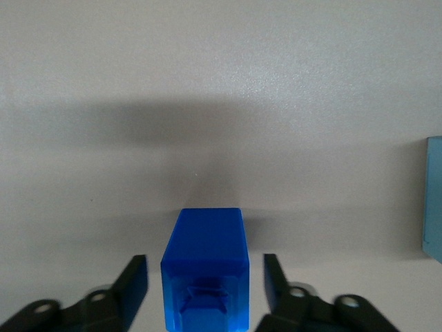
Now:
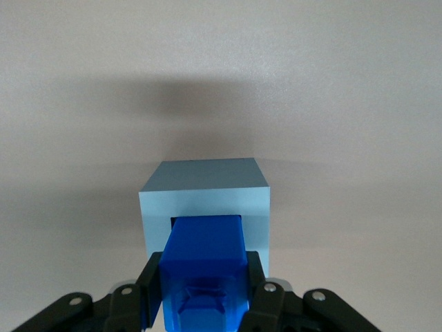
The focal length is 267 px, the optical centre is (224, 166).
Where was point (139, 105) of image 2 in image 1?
[409, 60]
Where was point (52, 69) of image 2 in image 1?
[299, 16]
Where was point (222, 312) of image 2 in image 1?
moved
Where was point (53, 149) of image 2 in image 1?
[284, 128]
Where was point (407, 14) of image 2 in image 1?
out of view
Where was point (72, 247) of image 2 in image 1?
[286, 261]
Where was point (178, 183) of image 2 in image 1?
out of view
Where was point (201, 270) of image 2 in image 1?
moved
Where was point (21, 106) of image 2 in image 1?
[251, 70]
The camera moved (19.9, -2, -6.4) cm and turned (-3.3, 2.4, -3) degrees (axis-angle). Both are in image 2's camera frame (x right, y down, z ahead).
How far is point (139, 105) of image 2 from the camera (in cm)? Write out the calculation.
Match in image 1: (409, 60)
Lens distortion: small
Corrected for the turn = (409, 60) rotated by (3.3, -2.4, 3) degrees = (403, 55)
Parallax in x = 403 - 139 = 264 px
Pixels from centre = 403 - 224 = 179 px
Depth = (focal length * move right - pixels from centre * move ahead) / parallax = (267 * 19.9 - 179 * (-6.4)) / 264 = (5313.3 - (-1145.6)) / 264 = 6458.9 / 264 = 24.5 cm
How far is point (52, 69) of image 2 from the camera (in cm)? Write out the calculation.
Match in image 1: (299, 16)
Lens distortion: small
Corrected for the turn = (299, 16) rotated by (3.3, -2.4, 3) degrees = (298, 1)
Parallax in x = 298 - 52 = 246 px
Pixels from centre = 298 - 224 = 74 px
Depth = (focal length * move right - pixels from centre * move ahead) / parallax = (267 * 19.9 - 74 * (-6.4)) / 246 = (5313.3 - (-473.6)) / 246 = 5786.9 / 246 = 23.5 cm
